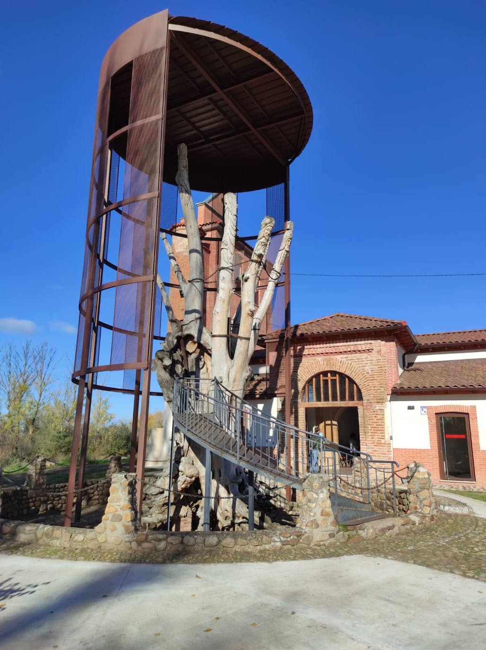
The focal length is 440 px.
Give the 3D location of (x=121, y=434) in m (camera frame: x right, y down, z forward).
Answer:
(-7.19, 6.50, 26.03)

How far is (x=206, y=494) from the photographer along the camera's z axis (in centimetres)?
809

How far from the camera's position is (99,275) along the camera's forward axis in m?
10.7

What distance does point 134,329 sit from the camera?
8422mm

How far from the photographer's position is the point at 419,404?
14344 mm

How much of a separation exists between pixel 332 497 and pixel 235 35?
955 cm

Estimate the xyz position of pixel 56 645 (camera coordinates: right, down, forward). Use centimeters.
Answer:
(-145, 250, 344)

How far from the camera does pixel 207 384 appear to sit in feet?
36.0

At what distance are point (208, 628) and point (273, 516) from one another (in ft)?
27.6

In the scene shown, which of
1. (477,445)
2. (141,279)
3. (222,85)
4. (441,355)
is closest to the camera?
(141,279)

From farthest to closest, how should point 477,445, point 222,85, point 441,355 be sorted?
point 441,355
point 477,445
point 222,85

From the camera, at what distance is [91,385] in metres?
10.3

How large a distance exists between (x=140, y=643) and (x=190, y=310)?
8267mm

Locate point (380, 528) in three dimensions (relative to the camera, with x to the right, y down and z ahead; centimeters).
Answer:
(225, 333, 720)

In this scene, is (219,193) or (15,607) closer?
(15,607)

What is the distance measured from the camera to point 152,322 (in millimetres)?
8023

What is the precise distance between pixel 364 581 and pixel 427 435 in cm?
1005

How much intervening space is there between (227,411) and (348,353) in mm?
6836

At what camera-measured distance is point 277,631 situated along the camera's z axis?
3.72 m

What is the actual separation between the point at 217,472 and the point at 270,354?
707 centimetres

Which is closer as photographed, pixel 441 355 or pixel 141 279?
pixel 141 279

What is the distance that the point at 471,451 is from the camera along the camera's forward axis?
44.6 ft
